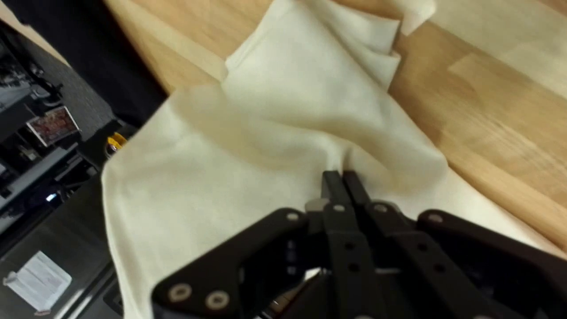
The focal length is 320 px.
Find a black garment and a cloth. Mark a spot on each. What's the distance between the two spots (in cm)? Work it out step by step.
Black garment: pixel (75, 23), depth ≈ 26.8 cm
Cloth: pixel (225, 160), depth ≈ 18.8 cm
Gap across the image ≈ 17.8 cm
Depth gap = 26.8 - 18.8 = 8.0 cm
Straight-line distance = √(gap across the image² + depth gap²) = √(17.8² + 8.0²) = 19.5 cm
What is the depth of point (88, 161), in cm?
289.3
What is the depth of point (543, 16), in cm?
12.2
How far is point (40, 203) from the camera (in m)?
5.29
